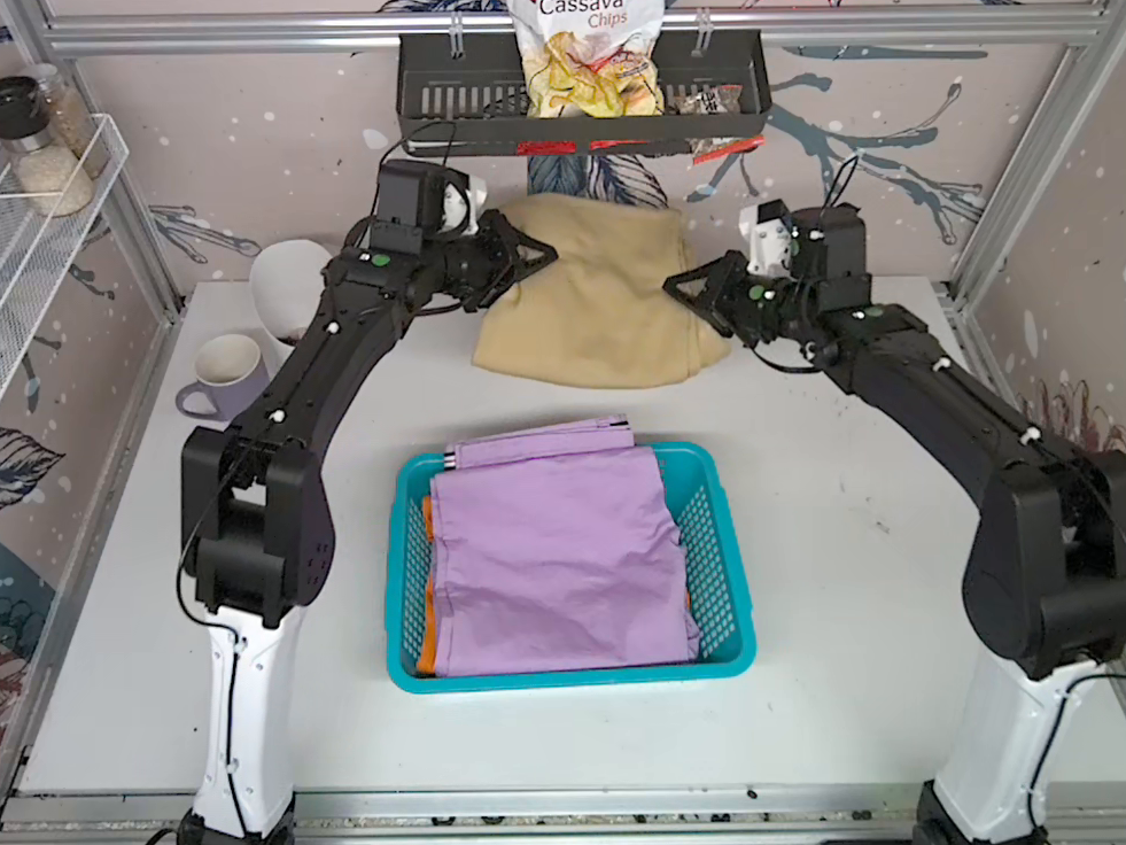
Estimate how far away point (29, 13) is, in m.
0.91
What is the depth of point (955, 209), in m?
1.21
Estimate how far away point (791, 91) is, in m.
1.06
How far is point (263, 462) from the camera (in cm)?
58.9
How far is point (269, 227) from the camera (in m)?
1.21
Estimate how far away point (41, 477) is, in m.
0.98
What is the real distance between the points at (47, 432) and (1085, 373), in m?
1.27
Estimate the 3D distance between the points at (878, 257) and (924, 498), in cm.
40.0
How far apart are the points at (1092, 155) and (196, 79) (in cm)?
110.1
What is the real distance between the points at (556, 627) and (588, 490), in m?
0.14
